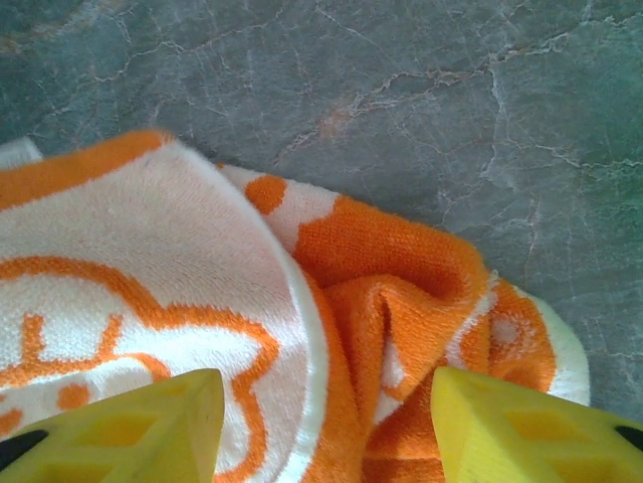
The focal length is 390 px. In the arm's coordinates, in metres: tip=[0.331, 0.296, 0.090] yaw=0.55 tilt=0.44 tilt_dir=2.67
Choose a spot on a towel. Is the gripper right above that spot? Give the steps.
Towel: at (155, 264)
Where the gripper would land: (354, 335)
Gap right in the picture ≈ -0.065 m
Gap up in the picture ≈ 0.024 m
Picture right, in the arm's axes = (cos(yaw), sin(yaw)) = (cos(0.55), sin(0.55)) = (0.853, 0.523)
Picture up, in the arm's axes = (-sin(yaw), cos(yaw)) = (-0.523, 0.853)
Move = gap right · picture right + gap up · picture up = -0.065 · (0.853, 0.523) + 0.024 · (-0.523, 0.853) = (-0.068, -0.014) m
New position = tip + move = (0.331, 0.296) + (-0.068, -0.014) = (0.263, 0.282) m
Length of the move = √((-0.068)² + (-0.014)²) = 0.069 m
Lined up (within 0.02 m)? 0.069 ≥ 0.02, so no
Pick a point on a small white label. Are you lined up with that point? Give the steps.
Small white label: at (21, 151)
Where the gripper would land: (354, 335)
Gap right in the picture ≈ -0.169 m
Gap up in the picture ≈ 0.070 m
Picture right, in the arm's axes = (cos(yaw), sin(yaw)) = (cos(0.55), sin(0.55)) = (0.853, 0.523)
Picture up, in the arm's axes = (-sin(yaw), cos(yaw)) = (-0.523, 0.853)
Move = gap right · picture right + gap up · picture up = -0.169 · (0.853, 0.523) + 0.070 · (-0.523, 0.853) = (-0.181, -0.029) m
New position = tip + move = (0.331, 0.296) + (-0.181, -0.029) = (0.150, 0.267) m
Length of the move = √((-0.181)² + (-0.029)²) = 0.183 m
Lined up (within 0.02 m)? 0.183 ≥ 0.02, so no
